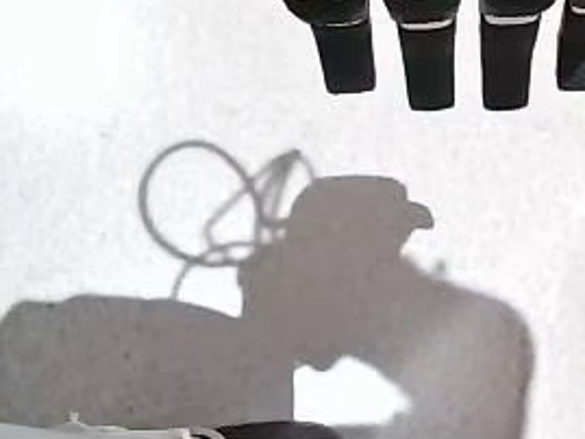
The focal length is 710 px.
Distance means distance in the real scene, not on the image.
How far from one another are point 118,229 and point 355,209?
15.1 cm

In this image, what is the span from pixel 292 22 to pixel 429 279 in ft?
0.696

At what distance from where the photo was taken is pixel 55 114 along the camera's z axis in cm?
50.3

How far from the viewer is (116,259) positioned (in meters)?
0.488

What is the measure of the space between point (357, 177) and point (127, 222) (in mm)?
150

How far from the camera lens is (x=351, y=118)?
1.668 feet

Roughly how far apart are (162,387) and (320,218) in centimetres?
14.1

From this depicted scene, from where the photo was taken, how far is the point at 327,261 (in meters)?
0.490

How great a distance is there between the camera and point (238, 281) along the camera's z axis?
1.600ft

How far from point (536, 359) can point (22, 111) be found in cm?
37.8

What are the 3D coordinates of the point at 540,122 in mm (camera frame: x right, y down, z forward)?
(185, -72, 506)

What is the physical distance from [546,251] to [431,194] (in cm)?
9.5

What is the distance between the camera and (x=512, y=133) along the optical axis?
0.505 m

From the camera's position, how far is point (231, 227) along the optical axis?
1.621ft

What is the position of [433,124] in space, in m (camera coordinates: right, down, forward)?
(0.102, -0.069, 0.507)

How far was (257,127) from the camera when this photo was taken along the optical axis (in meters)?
0.507

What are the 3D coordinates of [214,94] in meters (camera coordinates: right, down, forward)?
(-0.052, -0.088, 0.511)

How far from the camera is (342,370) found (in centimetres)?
47.8
